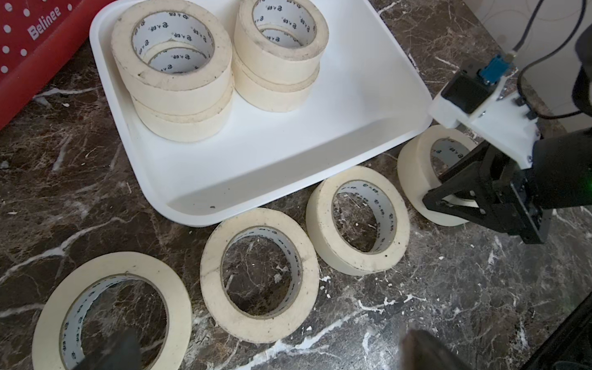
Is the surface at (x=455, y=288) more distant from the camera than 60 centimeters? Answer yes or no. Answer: No.
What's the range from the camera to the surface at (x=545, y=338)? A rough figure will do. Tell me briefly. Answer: 38 centimeters from the camera.
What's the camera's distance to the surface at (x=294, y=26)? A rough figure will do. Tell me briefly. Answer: Roughly 37 centimeters.
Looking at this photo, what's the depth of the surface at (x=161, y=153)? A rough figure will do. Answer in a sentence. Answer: It's roughly 30 centimeters from the lens.
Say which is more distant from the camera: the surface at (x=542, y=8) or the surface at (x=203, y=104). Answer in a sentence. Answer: The surface at (x=542, y=8) is further away.
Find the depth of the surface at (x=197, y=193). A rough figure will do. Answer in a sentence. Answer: It's about 30 centimeters away.
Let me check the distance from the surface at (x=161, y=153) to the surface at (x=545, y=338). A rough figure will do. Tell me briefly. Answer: Roughly 52 centimeters.
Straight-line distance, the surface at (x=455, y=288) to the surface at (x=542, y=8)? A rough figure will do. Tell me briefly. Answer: About 56 centimeters apart.
